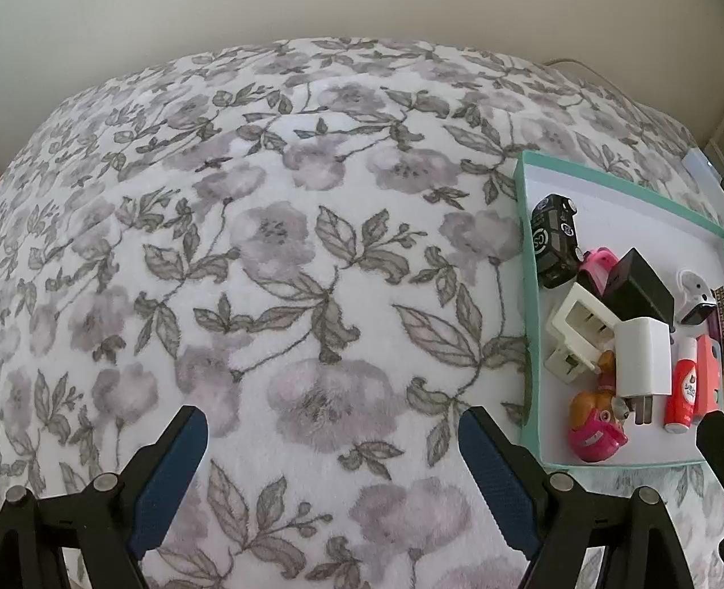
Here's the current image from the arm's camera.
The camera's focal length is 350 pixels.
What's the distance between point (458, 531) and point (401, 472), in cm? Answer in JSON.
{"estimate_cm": 5.2}
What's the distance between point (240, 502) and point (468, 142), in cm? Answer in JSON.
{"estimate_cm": 33.9}
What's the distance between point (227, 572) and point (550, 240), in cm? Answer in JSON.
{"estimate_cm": 29.0}
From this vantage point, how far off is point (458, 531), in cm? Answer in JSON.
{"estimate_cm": 16.1}
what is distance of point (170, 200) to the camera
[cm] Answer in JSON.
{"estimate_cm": 27.7}
